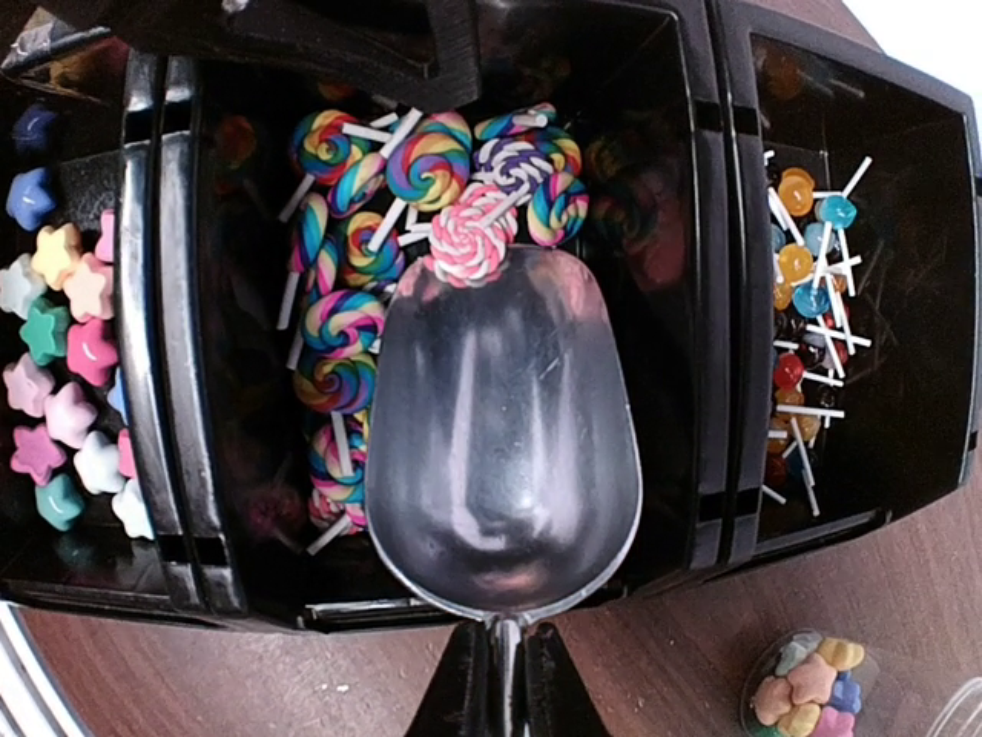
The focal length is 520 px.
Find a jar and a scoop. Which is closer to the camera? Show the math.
Jar: pixel (817, 684), depth ≈ 16.6 cm
Scoop: pixel (502, 475), depth ≈ 10.4 cm
Compare the depths: 10.4 < 16.6
Closer: scoop
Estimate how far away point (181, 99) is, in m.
0.08
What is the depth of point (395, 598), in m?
0.14
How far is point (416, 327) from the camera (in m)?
0.13
